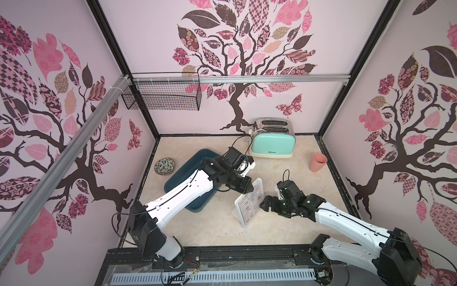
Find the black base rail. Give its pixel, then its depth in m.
(251, 259), 0.754 m
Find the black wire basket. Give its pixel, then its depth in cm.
(156, 91), 96.3 cm
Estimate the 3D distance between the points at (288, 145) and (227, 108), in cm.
44.6
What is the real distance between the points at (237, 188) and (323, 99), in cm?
85.0
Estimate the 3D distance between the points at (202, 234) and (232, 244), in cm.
14.9
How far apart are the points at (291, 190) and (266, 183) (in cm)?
35.6
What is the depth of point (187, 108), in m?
0.89
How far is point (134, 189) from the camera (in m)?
0.99
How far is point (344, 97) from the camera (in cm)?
102.0
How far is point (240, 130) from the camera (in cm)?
125.8
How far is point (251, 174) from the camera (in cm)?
103.2
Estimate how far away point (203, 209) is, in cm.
89.0
